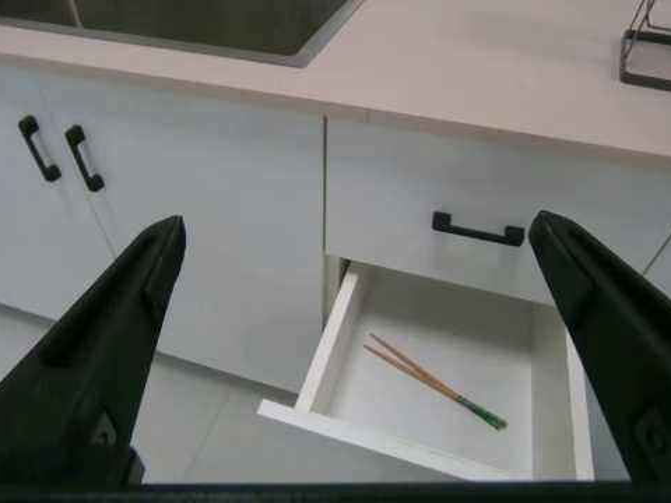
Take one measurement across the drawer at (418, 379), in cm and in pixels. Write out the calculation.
Real span ≈ 32.4 cm
Edge pixels: (315, 357), (586, 417)
Span in the image = √((586 - 315)² + (417 - 357)²) = 278 px
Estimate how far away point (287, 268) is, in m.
0.680
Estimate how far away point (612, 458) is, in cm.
78.1
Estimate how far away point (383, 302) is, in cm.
79.5
